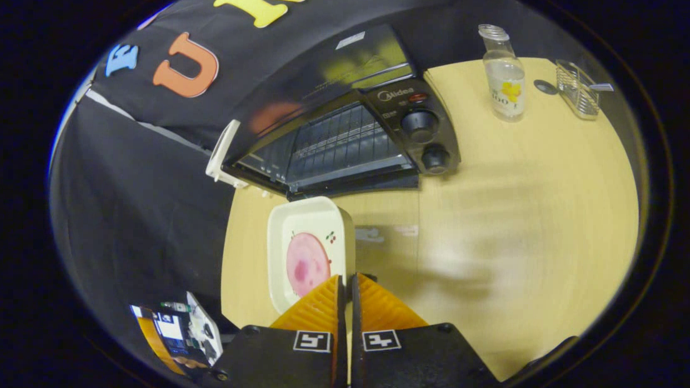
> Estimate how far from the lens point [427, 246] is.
0.259m
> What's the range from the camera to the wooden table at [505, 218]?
0.203m
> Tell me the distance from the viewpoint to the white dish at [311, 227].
0.200m
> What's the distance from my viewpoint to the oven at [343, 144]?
0.376m
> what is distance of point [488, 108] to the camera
0.266m
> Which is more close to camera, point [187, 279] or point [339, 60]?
point [339, 60]
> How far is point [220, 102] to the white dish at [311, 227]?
0.763m
